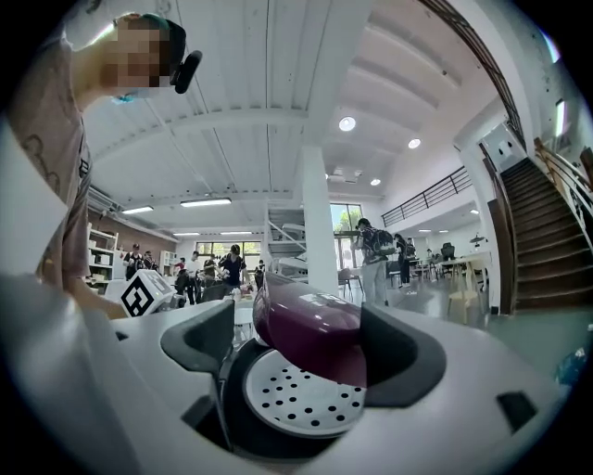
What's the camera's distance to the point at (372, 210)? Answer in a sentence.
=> Judging by eye, the point at (372, 210) is 781cm from the camera.
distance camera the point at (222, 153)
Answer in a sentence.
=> The estimated depth of the point at (222, 153) from the camera is 196cm.
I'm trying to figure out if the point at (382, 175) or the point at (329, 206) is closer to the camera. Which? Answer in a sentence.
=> Of the point at (382, 175) and the point at (329, 206), nearest the camera position is the point at (329, 206).
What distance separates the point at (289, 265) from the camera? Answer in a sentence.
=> Seen from the camera, the point at (289, 265) lies at a depth of 156cm.
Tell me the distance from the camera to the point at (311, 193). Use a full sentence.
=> The distance from the camera to the point at (311, 193) comes out to 152cm.
